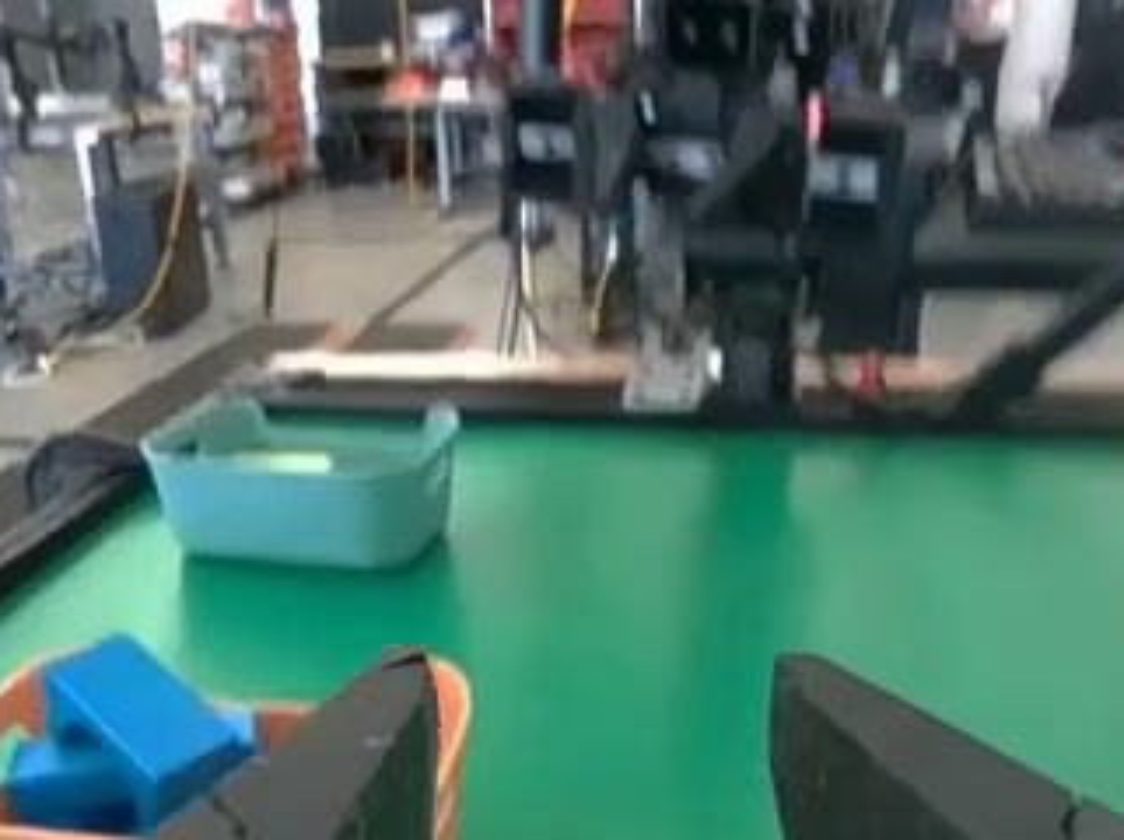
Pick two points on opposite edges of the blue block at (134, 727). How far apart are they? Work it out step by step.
Physical size ≈ 3.2 cm
Endpoints: (107, 755), (181, 681)
Size in the image = √((181 - 107)² + (755 - 681)²) = 105 px
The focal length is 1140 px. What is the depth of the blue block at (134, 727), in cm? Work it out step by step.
Depth = focal length · physical size / size in the image = 1140 · 3.2 / 105 = 34.7 cm
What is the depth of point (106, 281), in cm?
372.6
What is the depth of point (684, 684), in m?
0.405
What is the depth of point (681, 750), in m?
0.371
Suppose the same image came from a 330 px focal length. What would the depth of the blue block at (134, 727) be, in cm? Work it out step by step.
Depth = focal length · physical size / size in the image = 330 · 3.2 / 105 = 10.1 cm
